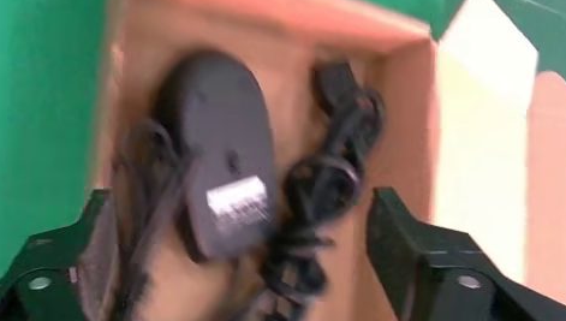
Please report the distance between the lens and the mouse at x=220, y=144. A rough figure will do. Answer in a sentence.
The mouse at x=220, y=144 lies at roughly 26 centimeters from the camera.
